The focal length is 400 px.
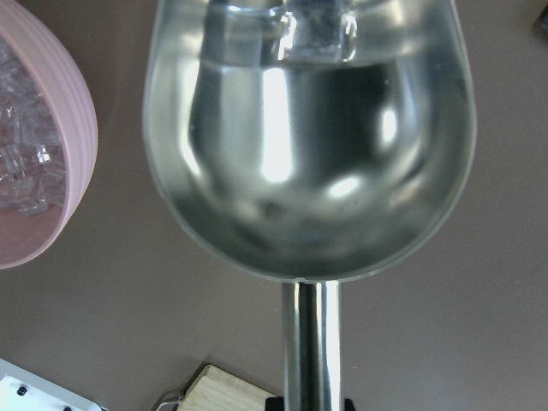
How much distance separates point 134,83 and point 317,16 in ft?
0.760

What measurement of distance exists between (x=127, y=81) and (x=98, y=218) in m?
0.136

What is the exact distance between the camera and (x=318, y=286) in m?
0.081

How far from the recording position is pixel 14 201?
0.312 m

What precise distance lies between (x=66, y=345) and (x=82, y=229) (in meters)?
0.172

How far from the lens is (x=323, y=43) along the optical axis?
0.109 m

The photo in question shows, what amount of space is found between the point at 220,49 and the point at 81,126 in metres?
0.171

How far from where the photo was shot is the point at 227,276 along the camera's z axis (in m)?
0.378

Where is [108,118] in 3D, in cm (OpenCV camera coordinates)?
(-13.5, -6.9, 32.0)

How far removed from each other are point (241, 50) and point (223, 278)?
0.296m

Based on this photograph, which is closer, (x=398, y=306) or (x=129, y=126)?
(x=129, y=126)

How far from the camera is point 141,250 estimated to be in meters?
0.378

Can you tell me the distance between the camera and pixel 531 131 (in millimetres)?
278

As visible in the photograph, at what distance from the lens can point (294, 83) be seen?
0.106 metres

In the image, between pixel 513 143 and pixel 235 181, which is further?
pixel 513 143

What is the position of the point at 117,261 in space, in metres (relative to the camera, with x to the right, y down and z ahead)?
(-0.155, 0.056, 0.389)

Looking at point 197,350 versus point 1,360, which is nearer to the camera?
point 197,350

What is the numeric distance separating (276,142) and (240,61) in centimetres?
2.7

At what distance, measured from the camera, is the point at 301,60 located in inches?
4.25

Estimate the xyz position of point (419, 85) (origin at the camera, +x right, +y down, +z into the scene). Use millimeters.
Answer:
(48, -39, 131)

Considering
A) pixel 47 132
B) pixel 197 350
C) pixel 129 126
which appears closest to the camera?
pixel 47 132

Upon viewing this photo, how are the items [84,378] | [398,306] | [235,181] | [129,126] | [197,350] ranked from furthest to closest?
1. [84,378]
2. [197,350]
3. [398,306]
4. [129,126]
5. [235,181]

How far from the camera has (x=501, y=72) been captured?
264 mm
